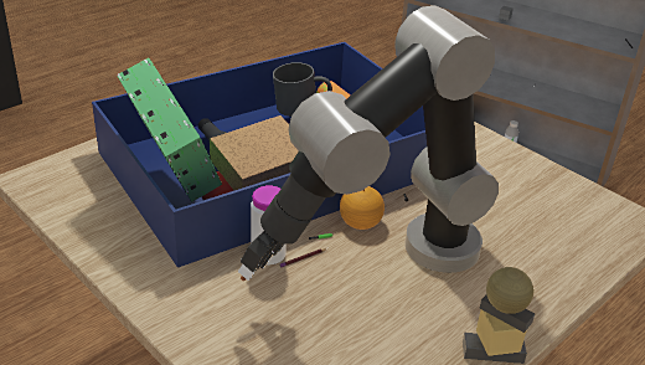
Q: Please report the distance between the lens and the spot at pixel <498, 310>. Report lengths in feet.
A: 3.8 ft, roughly.
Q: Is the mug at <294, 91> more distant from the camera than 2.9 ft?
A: Yes.
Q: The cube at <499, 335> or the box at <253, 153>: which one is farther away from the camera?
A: That's the box.
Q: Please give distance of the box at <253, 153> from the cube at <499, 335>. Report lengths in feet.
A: Around 1.8 ft, point to point.
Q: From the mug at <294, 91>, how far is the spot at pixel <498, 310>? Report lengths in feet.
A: That's roughly 2.2 ft.
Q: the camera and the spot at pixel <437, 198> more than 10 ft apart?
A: No.
